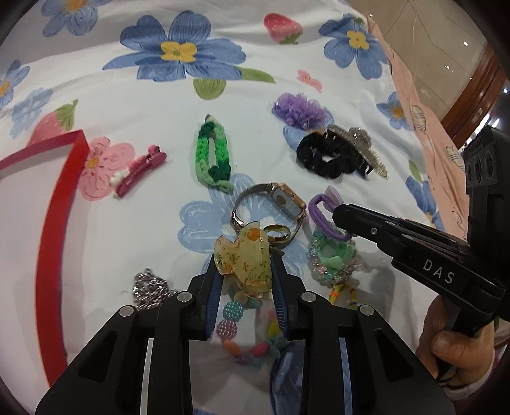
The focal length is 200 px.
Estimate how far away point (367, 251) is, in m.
0.178
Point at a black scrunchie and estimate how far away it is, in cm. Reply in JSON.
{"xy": [328, 158], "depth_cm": 22.3}
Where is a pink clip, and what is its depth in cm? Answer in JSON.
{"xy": [140, 169], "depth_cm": 15.4}
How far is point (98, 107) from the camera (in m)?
0.177
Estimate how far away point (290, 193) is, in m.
0.169
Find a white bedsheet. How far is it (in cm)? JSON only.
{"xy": [287, 57], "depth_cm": 38.6}
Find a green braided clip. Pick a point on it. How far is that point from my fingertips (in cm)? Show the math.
Where the fingertips would meet: at (245, 261), depth ≈ 13.1 cm
Green braided clip: at (213, 156), depth ≈ 17.9 cm
Ahead = object depth − fingertip depth = 17.9 − 13.1 = 4.8 cm
Right of the fingertips ≈ -3.1 cm
Down from the fingertips ≈ -8.5 cm
Straight-line distance = √(ahead² + right² + down²) = √(4.8² + (-3.1)² + (-8.5)²) = 10.2 cm
